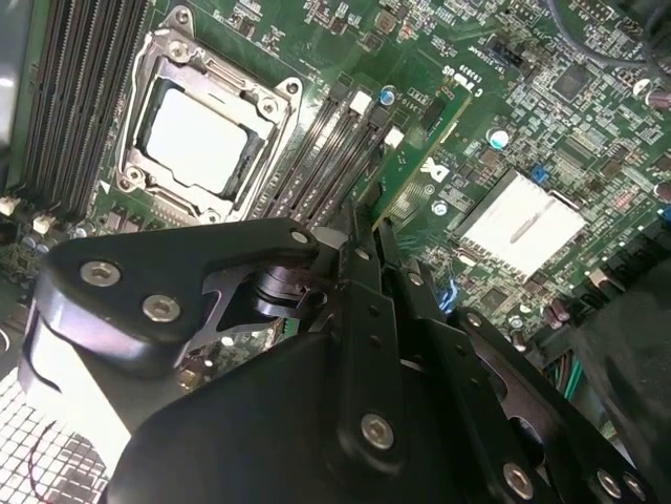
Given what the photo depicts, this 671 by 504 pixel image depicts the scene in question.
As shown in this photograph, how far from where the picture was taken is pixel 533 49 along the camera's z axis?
17.3 centimetres

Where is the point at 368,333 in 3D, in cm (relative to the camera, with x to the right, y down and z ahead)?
(0.7, 1.8, 8.7)

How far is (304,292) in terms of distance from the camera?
119 mm

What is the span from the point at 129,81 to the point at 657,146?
24.8cm

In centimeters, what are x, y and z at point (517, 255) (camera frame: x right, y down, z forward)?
(9.4, 0.4, 21.2)

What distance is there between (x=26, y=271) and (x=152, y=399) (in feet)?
0.868

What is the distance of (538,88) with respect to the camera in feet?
0.594

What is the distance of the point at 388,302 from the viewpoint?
103 mm

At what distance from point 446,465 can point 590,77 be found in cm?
17.7

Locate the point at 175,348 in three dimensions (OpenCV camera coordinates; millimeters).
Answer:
(-27, 17, 71)

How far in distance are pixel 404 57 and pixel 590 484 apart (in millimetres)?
165

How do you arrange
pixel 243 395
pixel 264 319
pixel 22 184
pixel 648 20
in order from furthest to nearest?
pixel 22 184
pixel 648 20
pixel 264 319
pixel 243 395

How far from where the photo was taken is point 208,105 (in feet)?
0.639

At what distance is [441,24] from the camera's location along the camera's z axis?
173 millimetres

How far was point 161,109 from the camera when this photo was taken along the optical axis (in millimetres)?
197

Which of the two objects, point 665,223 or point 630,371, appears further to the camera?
point 665,223

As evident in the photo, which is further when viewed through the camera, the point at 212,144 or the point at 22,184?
the point at 22,184

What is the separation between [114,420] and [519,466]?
0.067m

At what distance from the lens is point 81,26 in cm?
18.6

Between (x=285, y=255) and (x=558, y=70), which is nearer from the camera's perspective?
(x=285, y=255)

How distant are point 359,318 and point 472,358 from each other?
0.028m

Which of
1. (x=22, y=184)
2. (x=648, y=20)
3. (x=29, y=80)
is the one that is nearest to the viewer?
(x=648, y=20)

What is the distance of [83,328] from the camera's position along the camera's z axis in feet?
0.225
